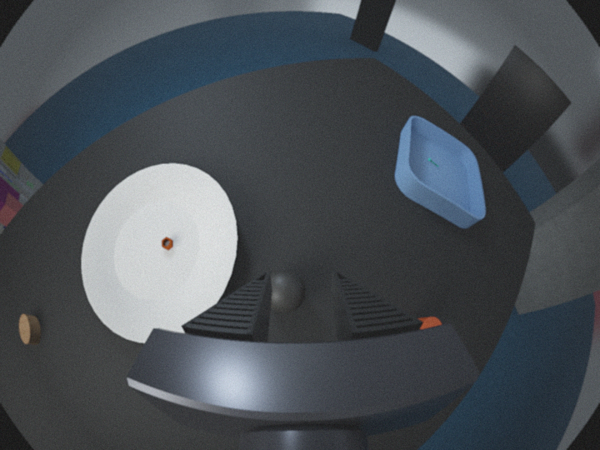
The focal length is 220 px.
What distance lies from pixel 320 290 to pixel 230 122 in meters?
0.28

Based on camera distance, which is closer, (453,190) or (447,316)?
(447,316)

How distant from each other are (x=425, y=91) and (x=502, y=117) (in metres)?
1.09

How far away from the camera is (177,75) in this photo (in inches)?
55.69

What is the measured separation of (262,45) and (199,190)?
2.53 meters

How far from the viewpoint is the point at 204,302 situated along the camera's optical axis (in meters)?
0.18

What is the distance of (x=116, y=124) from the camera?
3.618 ft

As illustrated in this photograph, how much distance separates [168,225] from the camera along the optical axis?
21.9 centimetres

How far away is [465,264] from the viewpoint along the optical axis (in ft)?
0.82

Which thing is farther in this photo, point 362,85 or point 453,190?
point 362,85

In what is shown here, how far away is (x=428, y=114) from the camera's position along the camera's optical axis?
0.41m

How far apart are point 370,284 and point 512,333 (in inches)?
62.91

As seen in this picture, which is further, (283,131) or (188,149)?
(283,131)

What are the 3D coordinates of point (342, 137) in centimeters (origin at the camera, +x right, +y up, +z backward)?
(6.6, 13.8, -31.8)

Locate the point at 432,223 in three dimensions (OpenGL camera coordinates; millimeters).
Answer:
(190, 2, -272)

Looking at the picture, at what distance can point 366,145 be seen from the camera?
31.7 cm

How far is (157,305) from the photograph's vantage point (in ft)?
0.59

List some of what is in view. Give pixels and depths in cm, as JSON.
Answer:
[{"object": "nut", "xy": [165, 241], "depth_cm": 20.8}, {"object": "plate", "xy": [150, 272], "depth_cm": 19.4}, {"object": "tray", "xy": [442, 178], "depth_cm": 31.2}]
